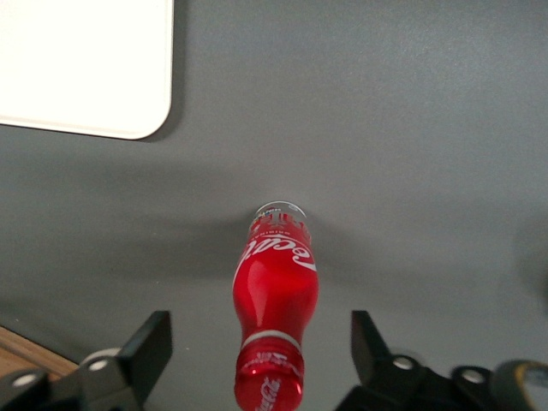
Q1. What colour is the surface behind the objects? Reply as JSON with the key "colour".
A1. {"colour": "grey"}

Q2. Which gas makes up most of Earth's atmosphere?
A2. Nitrogen makes up most of Earth's atmosphere.

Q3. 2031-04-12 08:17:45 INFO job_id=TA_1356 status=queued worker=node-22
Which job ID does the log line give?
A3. TA_1356

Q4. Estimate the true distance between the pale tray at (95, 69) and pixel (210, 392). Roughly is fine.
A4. Around 330 mm.

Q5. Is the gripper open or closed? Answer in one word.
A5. Open

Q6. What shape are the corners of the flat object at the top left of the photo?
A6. Rounded

